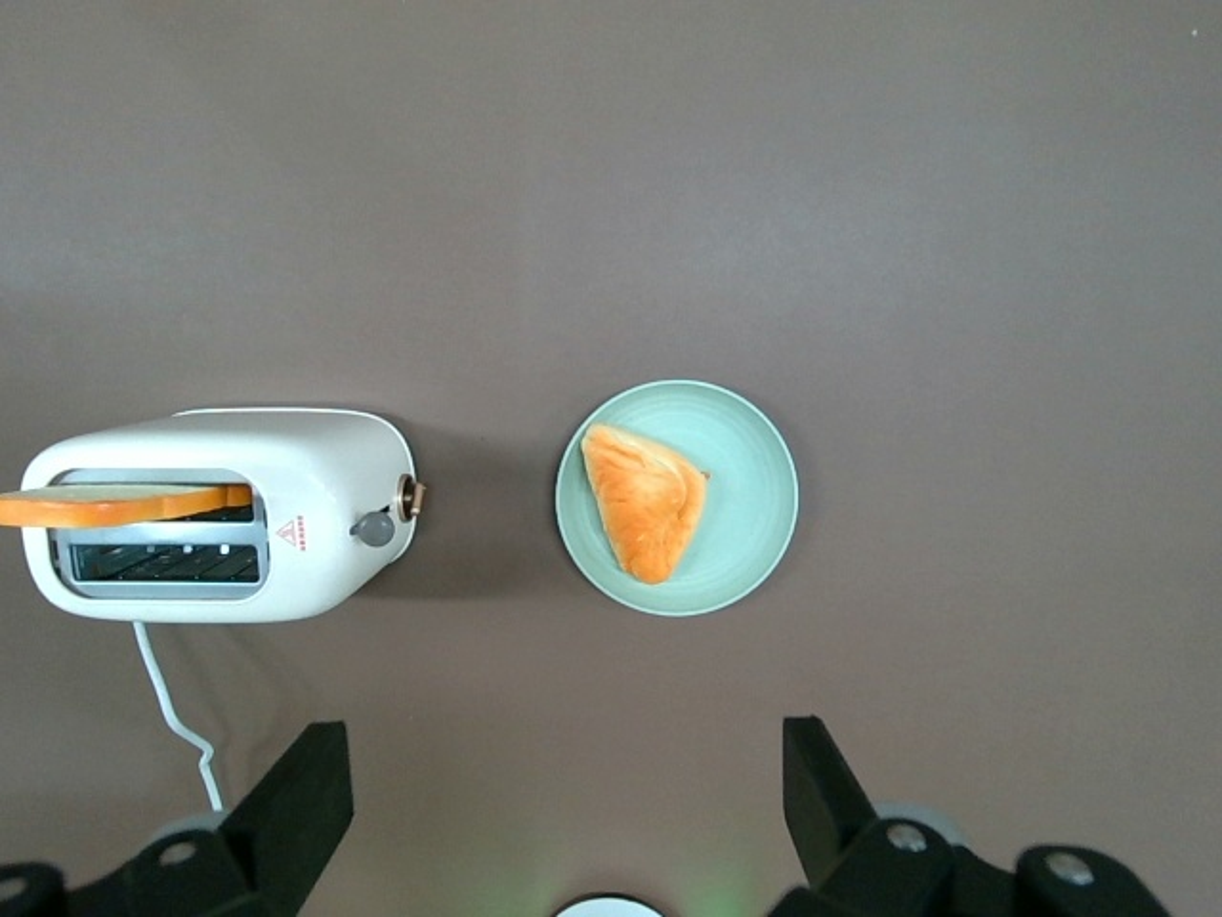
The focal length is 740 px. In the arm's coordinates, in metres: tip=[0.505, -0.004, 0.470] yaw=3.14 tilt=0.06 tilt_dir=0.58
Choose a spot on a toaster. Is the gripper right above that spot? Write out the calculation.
Toaster: pixel (329, 514)
Spot straight below the gripper: (635, 439)
Gap right in the picture ≈ -0.195 m
Gap up in the picture ≈ -0.029 m
Picture right, in the arm's axes = (cos(yaw), sin(yaw)) = (cos(3.14), sin(3.14)) = (-1.000, 0.002)
Picture up, in the arm's axes = (-sin(yaw), cos(yaw)) = (-0.002, -1.000)
Move = gap right × picture right + gap up × picture up = -0.195 × (-1.000, 0.002) + (-0.029) × (-0.002, -1.000) = (0.195, 0.029) m
Target = tip + move = (0.505, -0.004) + (0.195, 0.029) = (0.700, 0.025) m
Length of the move = √(0.195² + 0.029²) = 0.197 m
Lined up (within 0.02 m)? 0.197 ≥ 0.02, so no
